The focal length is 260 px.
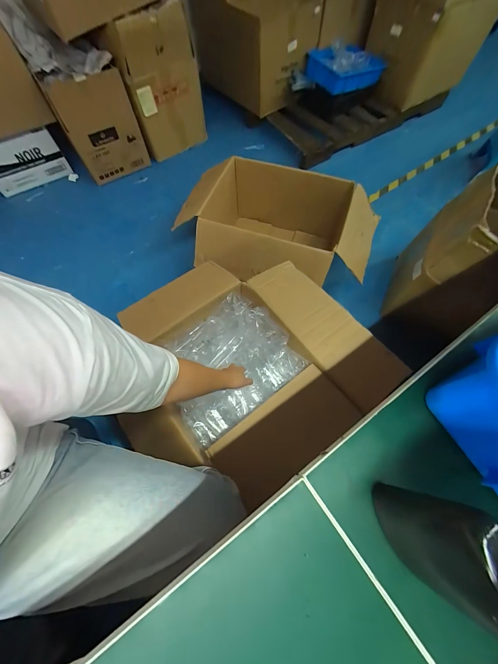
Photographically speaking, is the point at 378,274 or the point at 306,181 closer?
the point at 306,181

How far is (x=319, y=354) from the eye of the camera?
696 mm

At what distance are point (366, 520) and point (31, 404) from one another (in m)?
0.267

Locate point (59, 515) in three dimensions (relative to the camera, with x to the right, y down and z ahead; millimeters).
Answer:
(-237, 230, 321)

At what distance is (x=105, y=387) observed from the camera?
0.898ft

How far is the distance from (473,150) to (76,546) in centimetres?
237.4

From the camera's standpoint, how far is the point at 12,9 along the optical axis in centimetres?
109.9

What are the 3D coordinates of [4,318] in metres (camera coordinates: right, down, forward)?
(-0.165, -0.009, 0.173)

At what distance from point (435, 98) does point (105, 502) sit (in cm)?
246.9

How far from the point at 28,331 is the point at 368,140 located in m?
2.055

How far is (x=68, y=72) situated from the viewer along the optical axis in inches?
43.71

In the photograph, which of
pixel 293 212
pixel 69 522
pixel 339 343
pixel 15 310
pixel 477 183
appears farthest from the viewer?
pixel 293 212

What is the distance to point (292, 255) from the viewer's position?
884 mm

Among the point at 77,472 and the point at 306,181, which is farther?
the point at 306,181

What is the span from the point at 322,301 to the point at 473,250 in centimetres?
40.7

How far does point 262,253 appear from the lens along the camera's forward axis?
3.032 ft

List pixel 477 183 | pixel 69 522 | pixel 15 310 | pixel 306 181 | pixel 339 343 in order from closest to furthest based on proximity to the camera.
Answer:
pixel 15 310
pixel 69 522
pixel 339 343
pixel 477 183
pixel 306 181

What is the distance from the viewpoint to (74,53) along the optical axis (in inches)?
45.53

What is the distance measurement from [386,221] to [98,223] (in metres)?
1.607

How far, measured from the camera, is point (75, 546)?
12.48 inches

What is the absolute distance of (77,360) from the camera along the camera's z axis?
222 millimetres

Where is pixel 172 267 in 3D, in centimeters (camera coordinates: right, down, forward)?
(-39.2, -33.3, 132.3)

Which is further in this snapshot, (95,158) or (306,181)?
(95,158)
